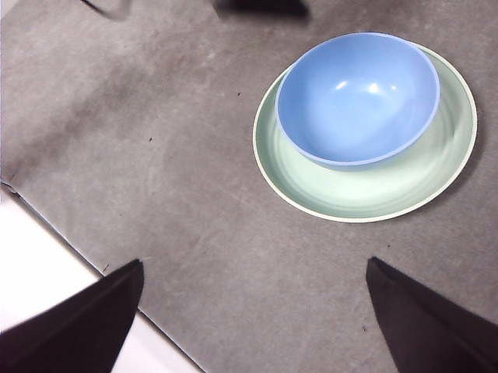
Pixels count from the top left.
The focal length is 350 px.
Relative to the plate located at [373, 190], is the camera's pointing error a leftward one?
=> Yes.
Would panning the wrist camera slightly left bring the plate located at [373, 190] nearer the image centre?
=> No.
